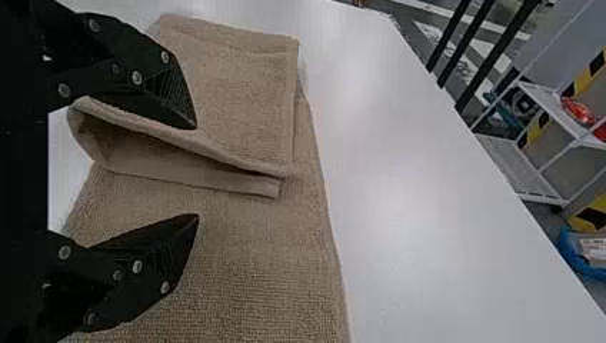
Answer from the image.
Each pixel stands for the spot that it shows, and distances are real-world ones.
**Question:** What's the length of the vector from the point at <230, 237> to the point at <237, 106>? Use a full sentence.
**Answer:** The direct distance between the point at <230, 237> and the point at <237, 106> works out to 5.5 inches.

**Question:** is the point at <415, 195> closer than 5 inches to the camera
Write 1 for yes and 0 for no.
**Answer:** 0

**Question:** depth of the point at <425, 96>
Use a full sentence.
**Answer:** The distance between the camera and the point at <425, 96> comes out to 18.0 inches.

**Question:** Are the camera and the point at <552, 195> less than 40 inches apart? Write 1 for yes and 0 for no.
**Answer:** 0

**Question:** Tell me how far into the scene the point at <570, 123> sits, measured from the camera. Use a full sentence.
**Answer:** The distance from the camera to the point at <570, 123> is 59.7 inches.

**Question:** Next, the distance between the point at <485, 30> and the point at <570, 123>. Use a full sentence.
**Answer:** A straight line from the point at <485, 30> to the point at <570, 123> would be 155.8 inches long.

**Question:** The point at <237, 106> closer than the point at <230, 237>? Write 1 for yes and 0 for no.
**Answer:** 0

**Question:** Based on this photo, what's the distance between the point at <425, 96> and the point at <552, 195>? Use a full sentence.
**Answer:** distance from the point at <425, 96> to the point at <552, 195> is roughly 71.7 inches

